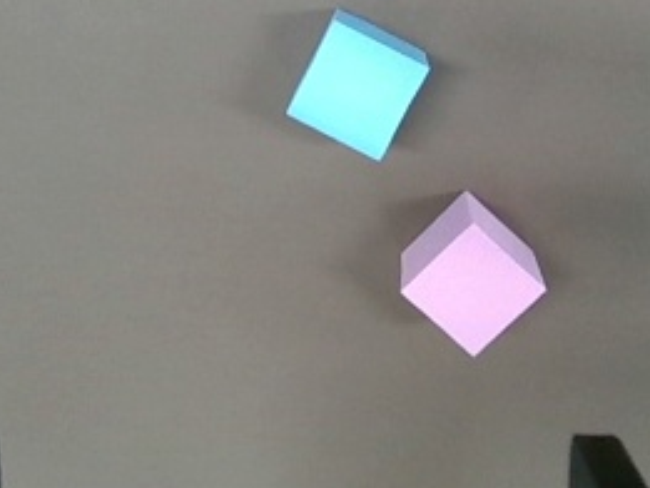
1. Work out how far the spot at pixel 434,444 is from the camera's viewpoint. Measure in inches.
approx. 26.7 inches
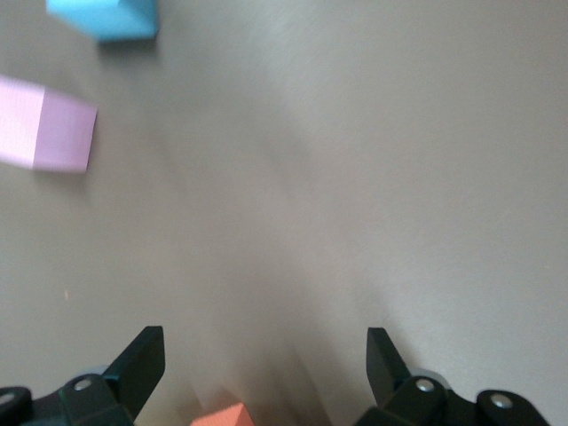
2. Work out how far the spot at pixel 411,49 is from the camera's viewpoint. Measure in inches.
approx. 11.7 inches
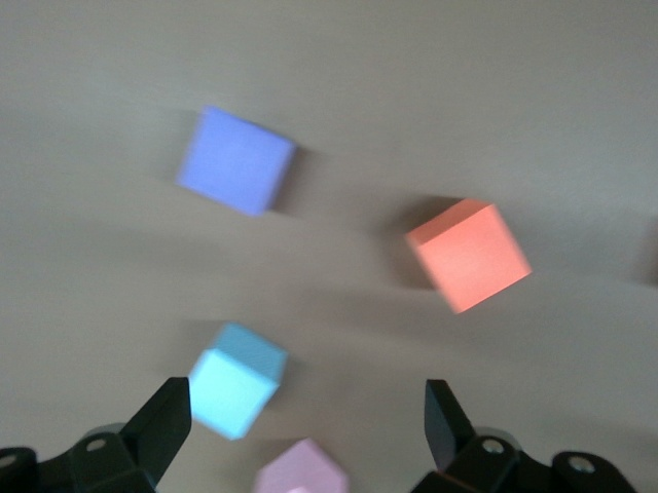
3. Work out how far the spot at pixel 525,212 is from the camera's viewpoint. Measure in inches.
approx. 13.7 inches
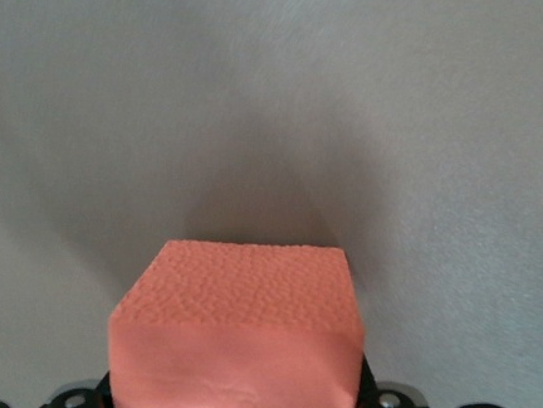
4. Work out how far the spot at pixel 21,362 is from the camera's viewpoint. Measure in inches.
approx. 7.7 inches
